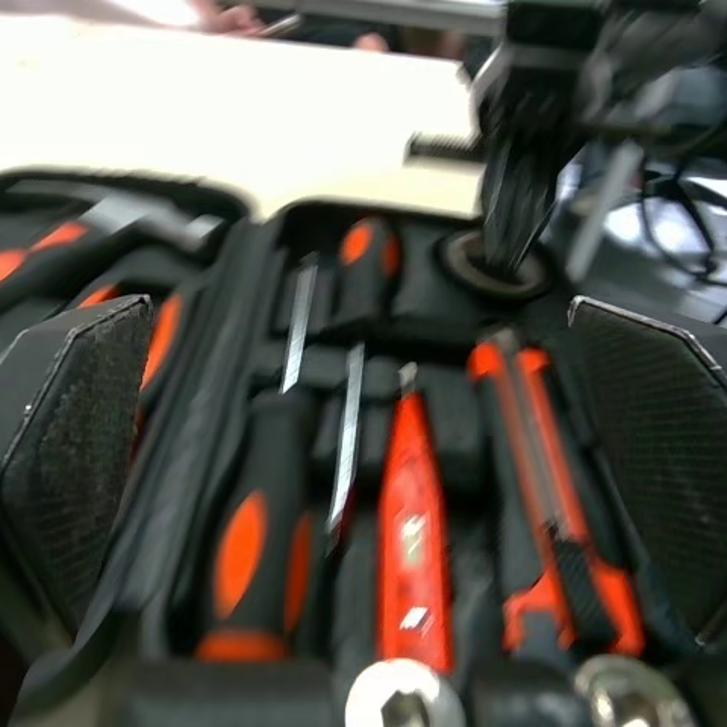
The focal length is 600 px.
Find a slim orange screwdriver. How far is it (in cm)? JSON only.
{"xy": [414, 579], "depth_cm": 16.1}
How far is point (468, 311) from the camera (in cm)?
24.8
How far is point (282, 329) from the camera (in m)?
0.227
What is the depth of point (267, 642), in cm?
14.0
